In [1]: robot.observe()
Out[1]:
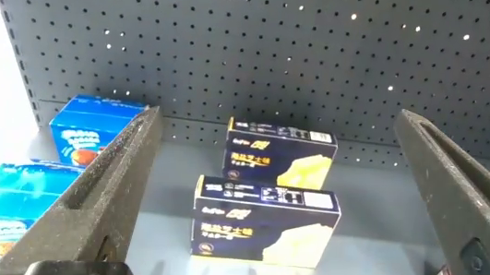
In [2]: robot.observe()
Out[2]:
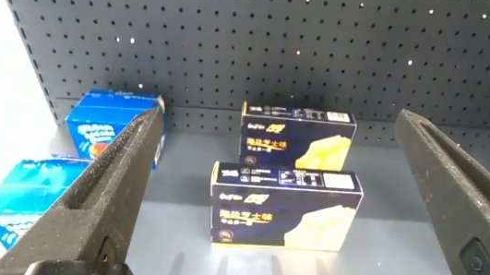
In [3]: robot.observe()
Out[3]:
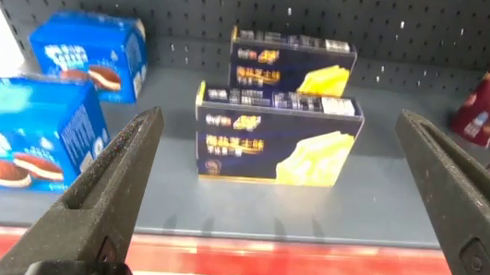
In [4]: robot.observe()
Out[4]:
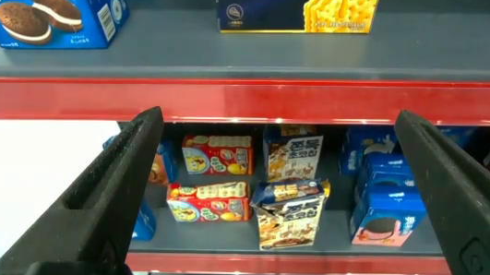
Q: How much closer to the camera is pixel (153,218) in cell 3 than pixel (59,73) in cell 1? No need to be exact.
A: 23 cm.
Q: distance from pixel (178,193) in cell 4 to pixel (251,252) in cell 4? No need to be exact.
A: 18 cm.
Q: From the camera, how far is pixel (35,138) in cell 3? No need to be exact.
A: 26 cm.
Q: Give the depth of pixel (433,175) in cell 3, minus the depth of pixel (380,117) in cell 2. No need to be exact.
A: -46 cm.
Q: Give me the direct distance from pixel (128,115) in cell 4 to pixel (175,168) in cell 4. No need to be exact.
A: 39 cm.
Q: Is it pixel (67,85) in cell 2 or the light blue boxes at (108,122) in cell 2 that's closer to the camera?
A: The light blue boxes at (108,122) in cell 2.
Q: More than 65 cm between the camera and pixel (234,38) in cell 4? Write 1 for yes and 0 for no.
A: 0
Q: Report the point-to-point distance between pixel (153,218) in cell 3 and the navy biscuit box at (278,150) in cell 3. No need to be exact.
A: 14 cm.
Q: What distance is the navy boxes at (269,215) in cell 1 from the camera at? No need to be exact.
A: 37 cm.
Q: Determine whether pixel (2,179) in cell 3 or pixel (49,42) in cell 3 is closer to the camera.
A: Pixel (2,179) in cell 3.
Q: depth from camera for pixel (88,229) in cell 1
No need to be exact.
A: 7 cm.
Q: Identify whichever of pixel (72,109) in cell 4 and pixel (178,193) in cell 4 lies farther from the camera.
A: Pixel (178,193) in cell 4.
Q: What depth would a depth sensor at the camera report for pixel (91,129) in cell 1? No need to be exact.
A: 45 cm.
